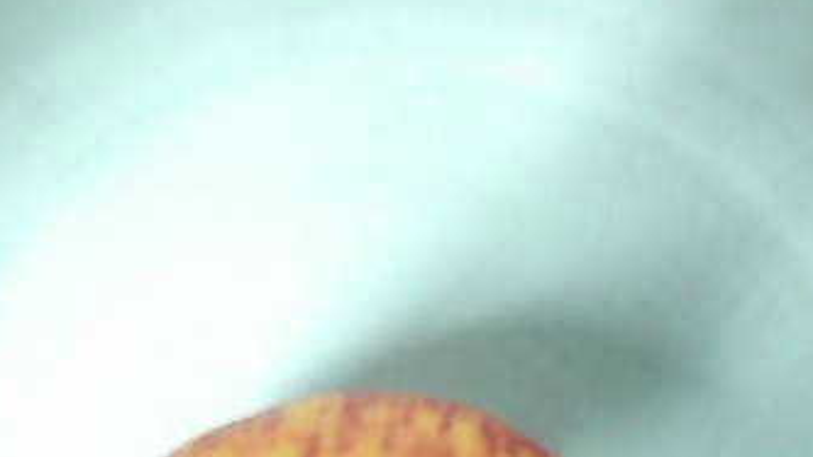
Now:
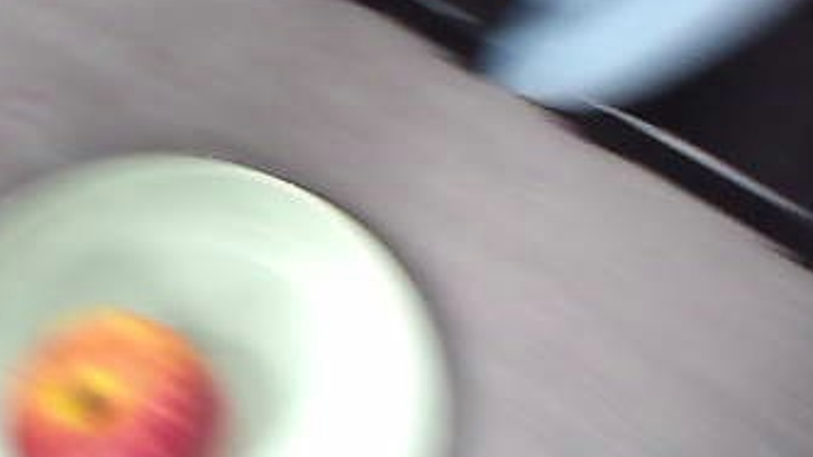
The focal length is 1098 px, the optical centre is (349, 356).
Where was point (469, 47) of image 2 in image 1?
out of view
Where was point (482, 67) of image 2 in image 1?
out of view
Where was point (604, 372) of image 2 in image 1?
out of view
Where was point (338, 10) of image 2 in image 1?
out of view
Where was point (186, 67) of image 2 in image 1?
out of view
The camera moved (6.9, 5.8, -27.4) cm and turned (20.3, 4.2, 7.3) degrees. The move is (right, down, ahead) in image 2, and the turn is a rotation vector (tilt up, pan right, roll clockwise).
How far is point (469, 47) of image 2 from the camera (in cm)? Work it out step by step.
Match in image 1: out of view, so can't triangulate
Estimated depth ≈ 44.2 cm
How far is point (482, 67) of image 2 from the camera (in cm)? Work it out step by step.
Match in image 1: out of view, so can't triangulate
Estimated depth ≈ 44.6 cm
